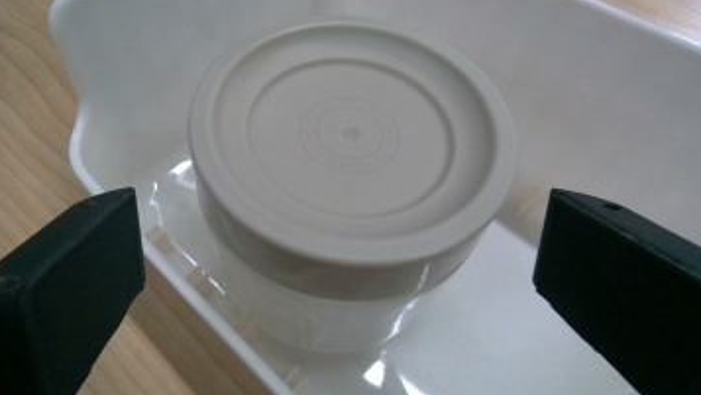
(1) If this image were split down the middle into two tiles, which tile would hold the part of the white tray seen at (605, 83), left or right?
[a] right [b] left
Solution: [a] right
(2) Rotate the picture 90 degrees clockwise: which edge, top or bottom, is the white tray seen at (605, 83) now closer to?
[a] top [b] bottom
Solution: [b] bottom
